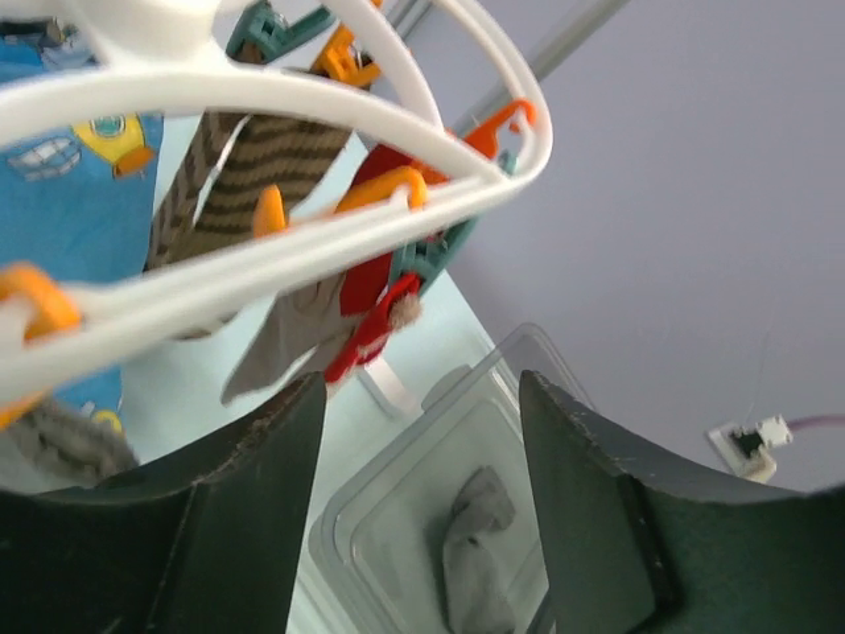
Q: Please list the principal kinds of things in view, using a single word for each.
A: Rack, clips, fabric, bin, table, wall, socket, gripper
Q: Is the spot @ (251, 185) right of the gripper or left of it?
A: left
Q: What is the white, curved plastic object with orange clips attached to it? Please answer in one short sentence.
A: It appears to be a hanging drying rack with clips.
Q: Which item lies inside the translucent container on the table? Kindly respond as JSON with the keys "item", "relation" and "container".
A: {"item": "dark grey piece of fabric", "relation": "in", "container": "translucent plastic bin"}
